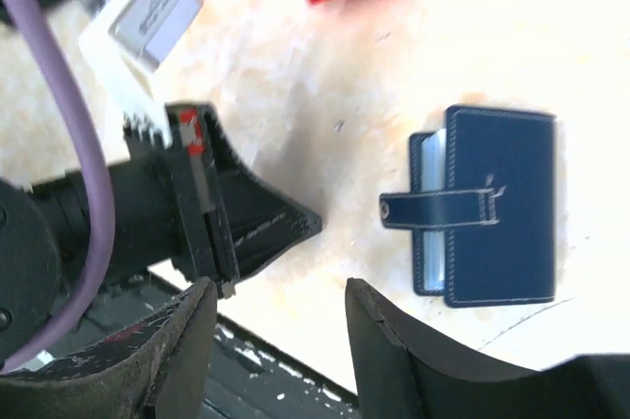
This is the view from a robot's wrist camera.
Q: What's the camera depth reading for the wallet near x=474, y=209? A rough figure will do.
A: ~210 mm
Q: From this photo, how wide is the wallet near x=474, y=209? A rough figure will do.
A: ~93 mm
